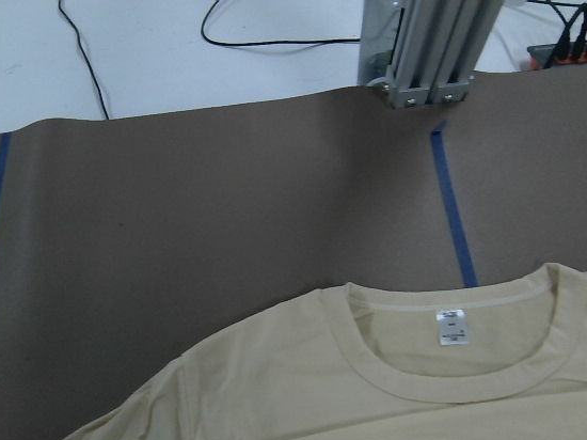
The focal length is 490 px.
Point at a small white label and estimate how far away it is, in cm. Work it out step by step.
Location: (450, 328)
Opposite edges: (450, 310), (454, 345)
Size in the image = sqrt((454 - 450)^2 + (345 - 310)^2) = 35 px
Actual size: about 2.6 cm
Distance from the camera = focal length * actual size / size in the image = 490 * 2.6 / 35 = 36.4 cm
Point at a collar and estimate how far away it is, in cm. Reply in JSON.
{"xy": [459, 379], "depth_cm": 35.0}
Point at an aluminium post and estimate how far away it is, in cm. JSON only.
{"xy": [426, 55], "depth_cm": 39.0}
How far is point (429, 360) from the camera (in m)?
0.357
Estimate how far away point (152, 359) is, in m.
0.379
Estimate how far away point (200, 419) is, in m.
0.356
